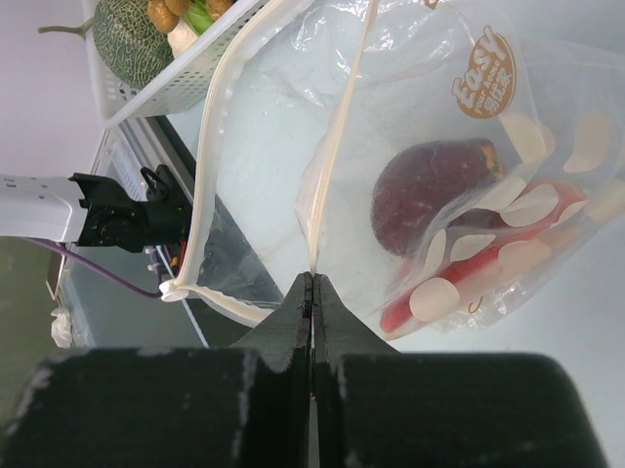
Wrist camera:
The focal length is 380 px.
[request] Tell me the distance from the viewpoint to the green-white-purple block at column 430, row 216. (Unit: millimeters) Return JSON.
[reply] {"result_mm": null}
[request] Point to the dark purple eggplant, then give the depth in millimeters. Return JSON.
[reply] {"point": [430, 190], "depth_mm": 255}
